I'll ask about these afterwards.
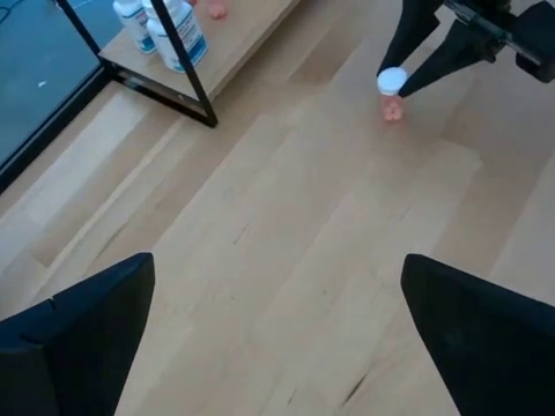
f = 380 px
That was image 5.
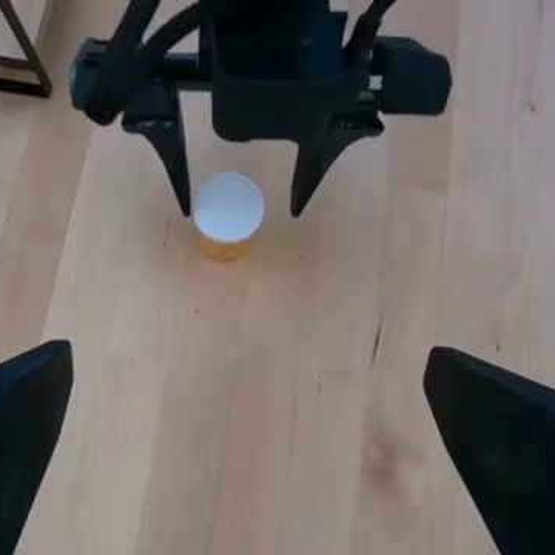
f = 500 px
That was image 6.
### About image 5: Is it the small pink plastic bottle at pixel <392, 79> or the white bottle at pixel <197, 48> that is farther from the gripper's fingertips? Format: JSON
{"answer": "white bottle"}

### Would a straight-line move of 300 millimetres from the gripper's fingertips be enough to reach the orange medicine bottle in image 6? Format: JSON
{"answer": true}

